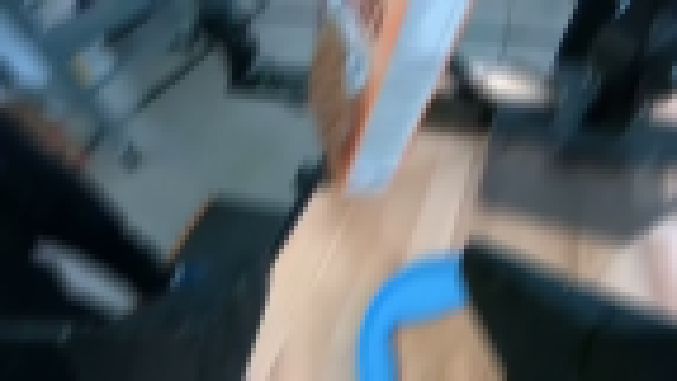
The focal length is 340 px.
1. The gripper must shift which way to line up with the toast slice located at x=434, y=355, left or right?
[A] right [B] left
A
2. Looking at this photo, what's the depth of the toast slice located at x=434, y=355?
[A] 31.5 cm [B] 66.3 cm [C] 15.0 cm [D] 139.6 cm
A
